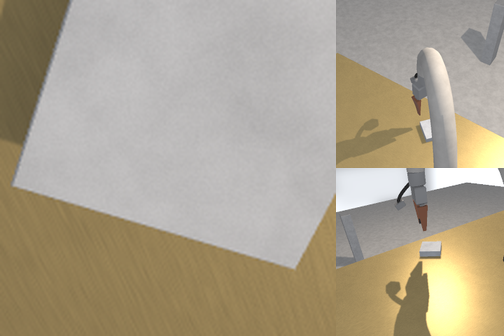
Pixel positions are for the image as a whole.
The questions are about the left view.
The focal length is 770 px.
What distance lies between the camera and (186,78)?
23.4cm

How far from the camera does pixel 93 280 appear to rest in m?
0.31

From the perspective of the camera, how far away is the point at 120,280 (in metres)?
0.31

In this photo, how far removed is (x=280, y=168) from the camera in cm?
25.1

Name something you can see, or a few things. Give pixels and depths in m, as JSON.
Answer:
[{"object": "box", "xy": [213, 78], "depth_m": 0.234}]

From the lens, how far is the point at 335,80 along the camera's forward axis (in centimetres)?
23.4
